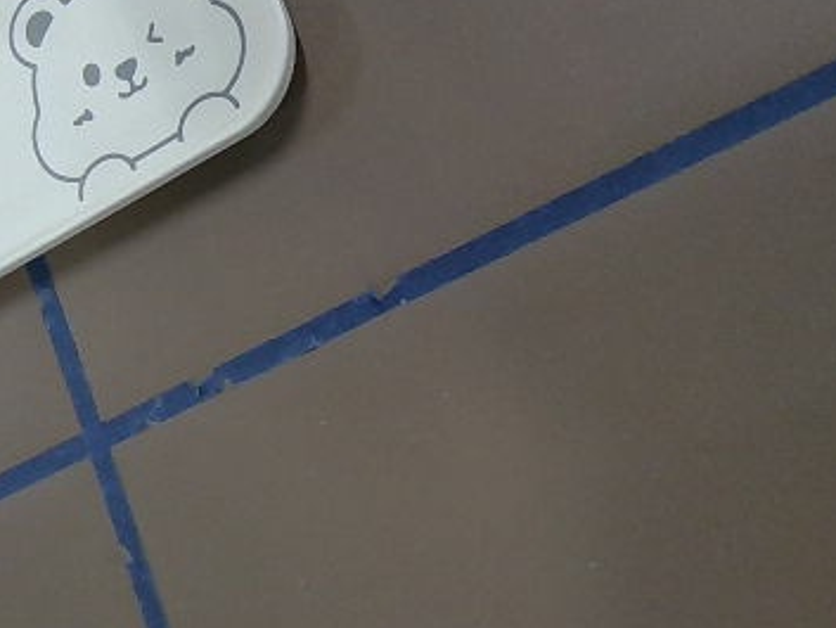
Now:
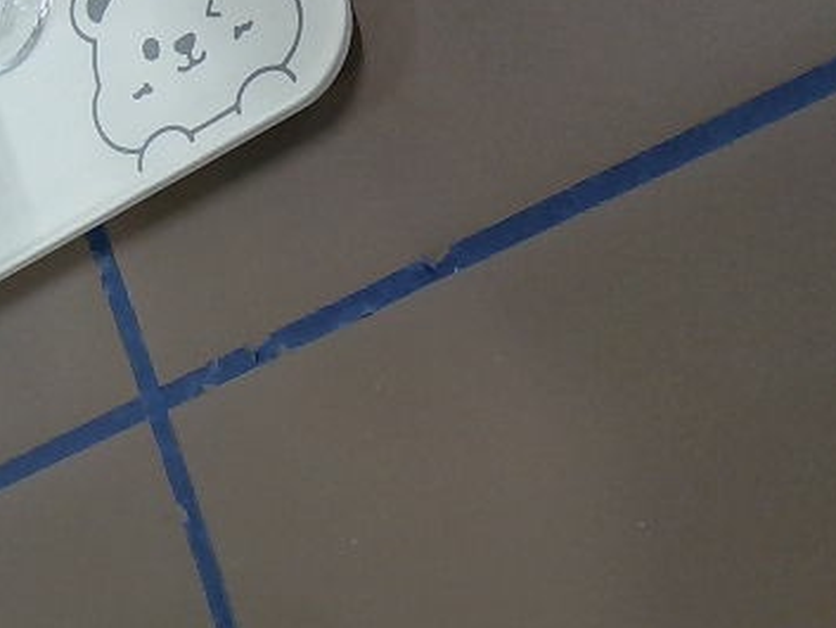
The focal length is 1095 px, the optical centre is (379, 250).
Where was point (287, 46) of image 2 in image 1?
[230, 72]
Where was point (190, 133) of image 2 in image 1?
[132, 161]
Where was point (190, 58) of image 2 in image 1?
[131, 83]
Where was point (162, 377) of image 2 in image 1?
[104, 413]
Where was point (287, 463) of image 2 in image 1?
[232, 501]
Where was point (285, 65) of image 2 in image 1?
[228, 91]
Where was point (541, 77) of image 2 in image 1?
[487, 104]
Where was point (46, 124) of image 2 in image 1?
out of view
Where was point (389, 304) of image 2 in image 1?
[335, 337]
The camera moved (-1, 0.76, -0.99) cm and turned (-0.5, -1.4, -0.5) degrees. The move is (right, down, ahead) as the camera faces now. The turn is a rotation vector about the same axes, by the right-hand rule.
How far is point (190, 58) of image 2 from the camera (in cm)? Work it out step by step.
In image 1: (131, 83)
Lens distortion: small
Corrected for the turn = (131, 83) rotated by (0.5, 1.4, 0.5) degrees = (160, 72)
Parallax in x = 160 - 190 = -30 px
Pixels from centre = 160 - 379 = -219 px
Depth = (focal length × move right - pixels from centre × move ahead) / parallax = (1095 × (-1) - (-219) × (-0.99)) / (-30) = (-1095 - 216.81) / (-30) = -1311.81 / (-30) = 43.7 cm
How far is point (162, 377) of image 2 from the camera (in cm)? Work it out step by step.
In image 1: (104, 413)
Lens distortion: small
Corrected for the turn = (104, 413) rotated by (0.5, 1.4, 0.5) degrees = (131, 400)
Parallax in x = 131 - 162 = -31 px
Pixels from centre = 131 - 379 = -248 px
Depth = (focal length × move right - pixels from centre × move ahead) / parallax = (1095 × (-1) - (-248) × (-0.99)) / (-31) = (-1095 - 245.52) / (-31) = -1340.52 / (-31) = 43.2 cm
